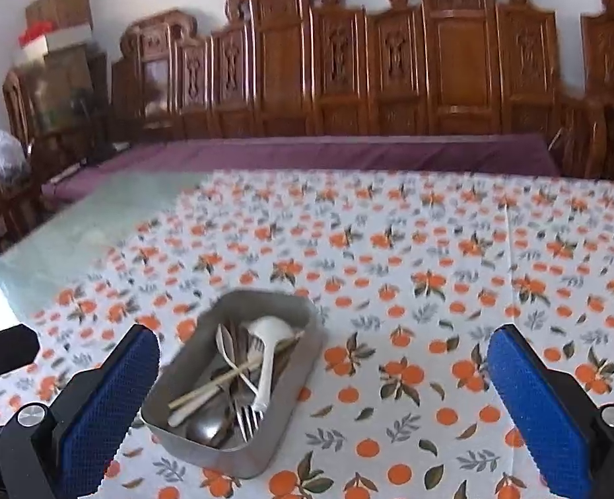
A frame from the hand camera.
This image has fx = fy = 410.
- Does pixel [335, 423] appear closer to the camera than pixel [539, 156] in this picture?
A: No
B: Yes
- B
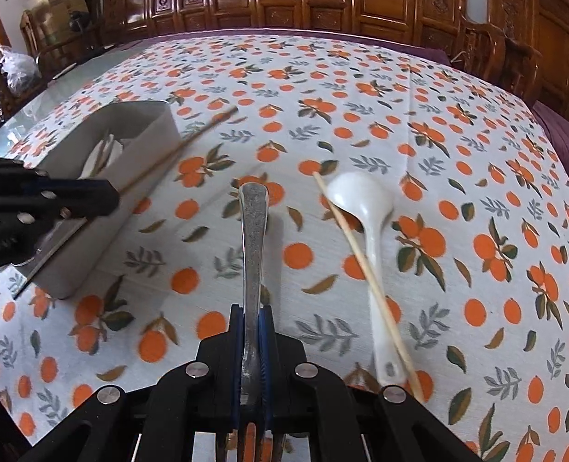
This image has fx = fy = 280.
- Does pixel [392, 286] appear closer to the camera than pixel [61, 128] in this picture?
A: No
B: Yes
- B
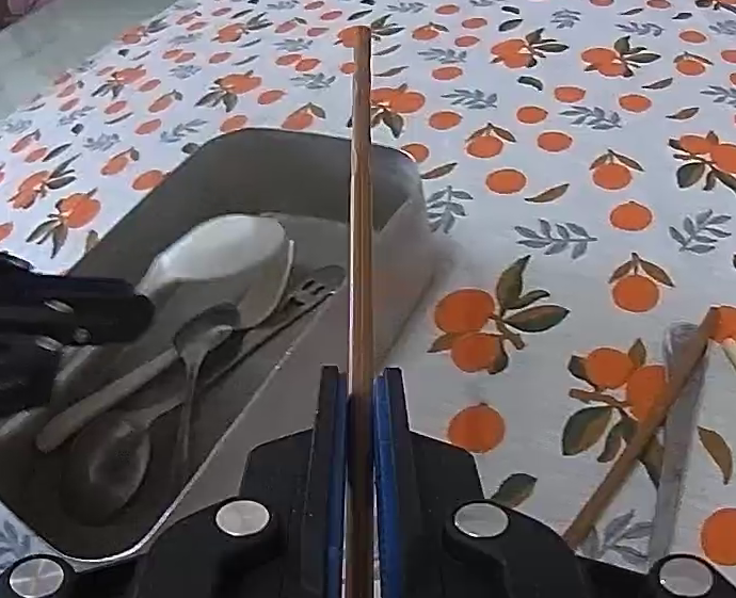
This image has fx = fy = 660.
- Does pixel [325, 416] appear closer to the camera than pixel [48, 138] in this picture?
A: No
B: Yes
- B
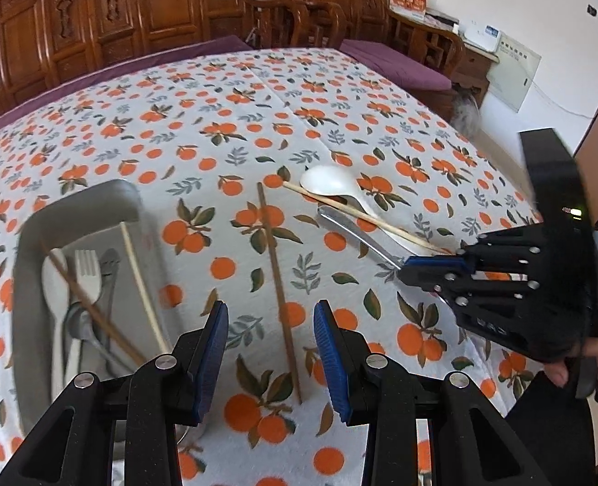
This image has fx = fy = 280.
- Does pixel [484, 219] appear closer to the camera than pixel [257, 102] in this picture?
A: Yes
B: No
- A
